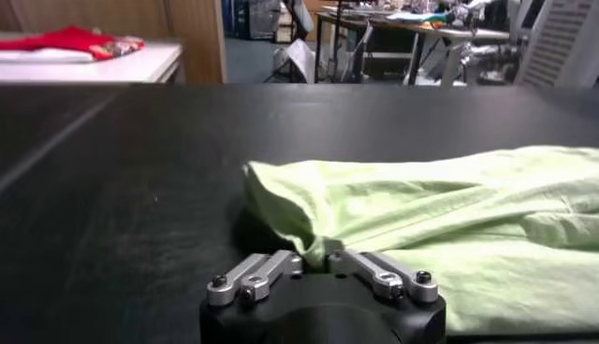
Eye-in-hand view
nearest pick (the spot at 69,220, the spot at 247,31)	the spot at 69,220
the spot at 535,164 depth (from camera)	30.9 cm
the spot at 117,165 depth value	31.8 cm
